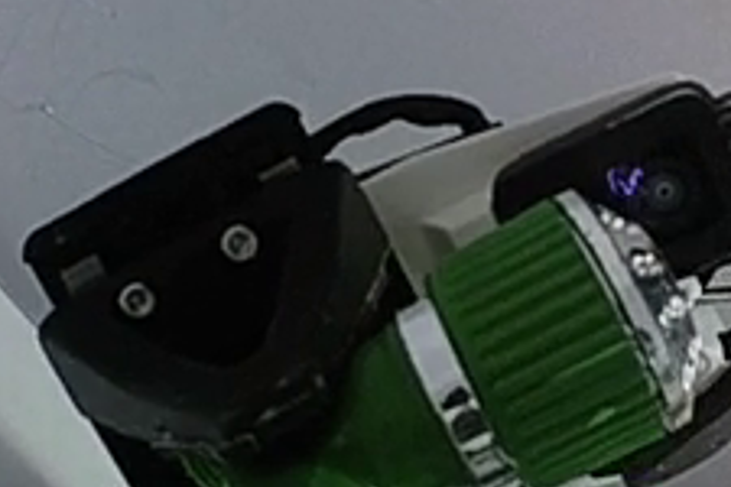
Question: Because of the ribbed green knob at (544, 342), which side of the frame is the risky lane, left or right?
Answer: right

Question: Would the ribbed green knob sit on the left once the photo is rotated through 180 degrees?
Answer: yes

